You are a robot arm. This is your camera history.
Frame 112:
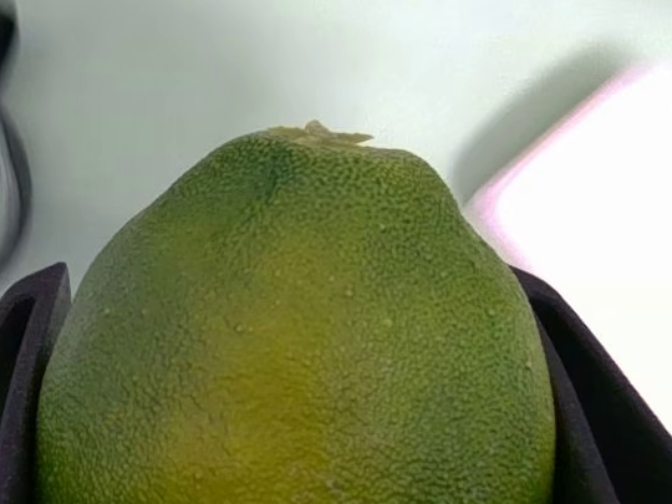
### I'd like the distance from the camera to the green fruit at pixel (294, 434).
7.9 centimetres.

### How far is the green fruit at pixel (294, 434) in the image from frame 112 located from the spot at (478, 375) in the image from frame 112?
2.2 centimetres.

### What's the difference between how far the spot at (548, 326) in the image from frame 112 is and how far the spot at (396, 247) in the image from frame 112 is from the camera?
2.4 centimetres.

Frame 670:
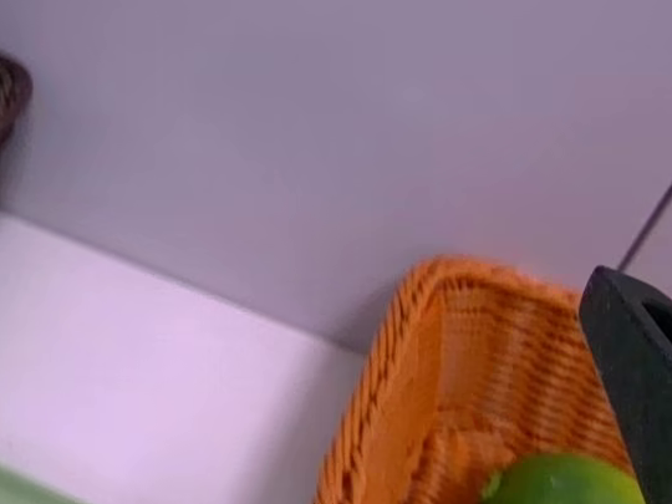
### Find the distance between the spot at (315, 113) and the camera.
38.6 centimetres.

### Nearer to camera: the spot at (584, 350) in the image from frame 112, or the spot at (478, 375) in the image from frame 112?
The spot at (478, 375) in the image from frame 112.

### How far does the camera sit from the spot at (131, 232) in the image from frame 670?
45.8 centimetres.

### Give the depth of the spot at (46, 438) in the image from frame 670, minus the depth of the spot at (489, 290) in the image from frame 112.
26.7 centimetres.

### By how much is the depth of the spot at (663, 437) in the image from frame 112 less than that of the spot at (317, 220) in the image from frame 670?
32.1 centimetres.

